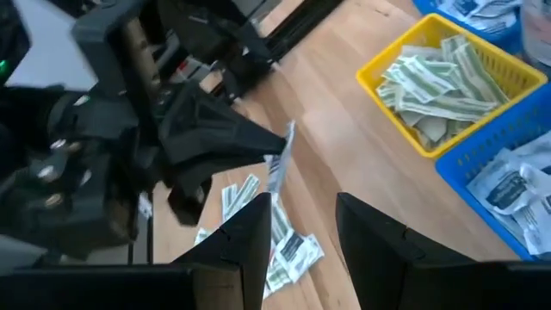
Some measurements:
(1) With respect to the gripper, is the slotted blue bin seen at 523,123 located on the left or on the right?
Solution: That's right.
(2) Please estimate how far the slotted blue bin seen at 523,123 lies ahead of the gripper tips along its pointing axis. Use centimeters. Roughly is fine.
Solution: Roughly 14 centimeters ahead of the tips.
